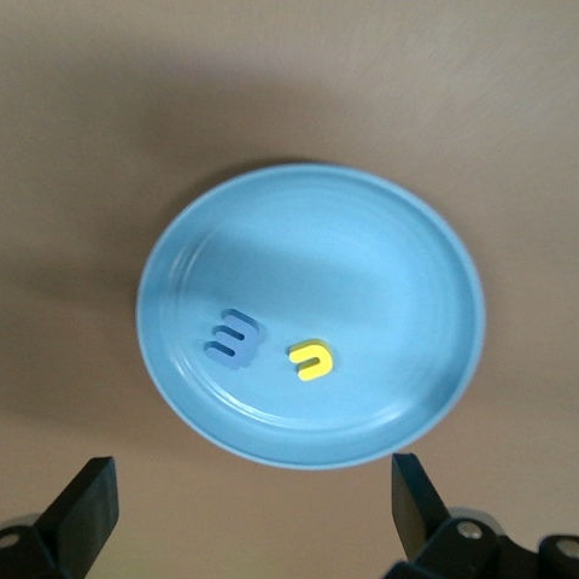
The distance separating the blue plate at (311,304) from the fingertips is 0.13 m.
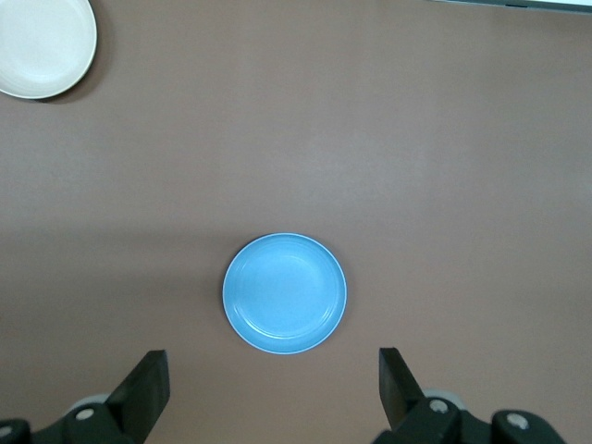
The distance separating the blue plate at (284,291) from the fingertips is 0.43 m.
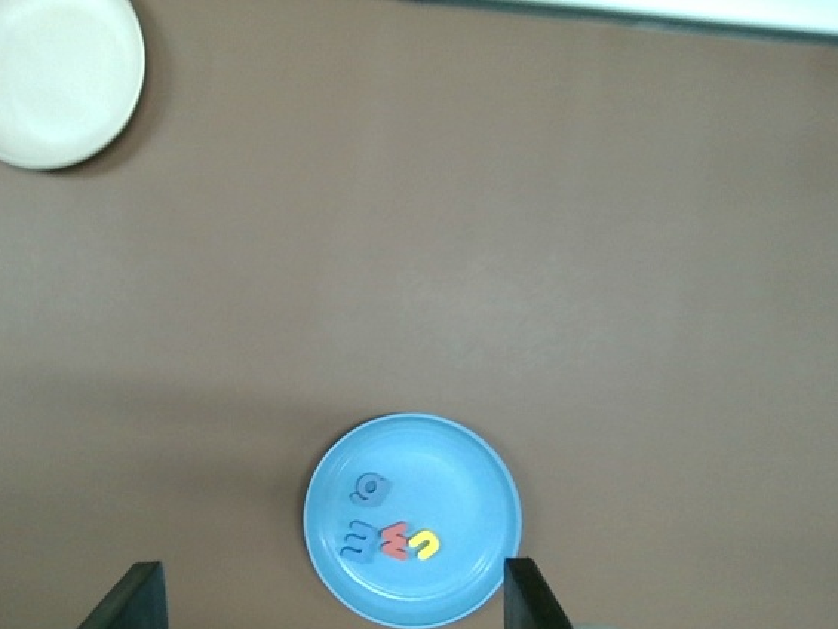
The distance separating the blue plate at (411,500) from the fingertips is 0.38 m.
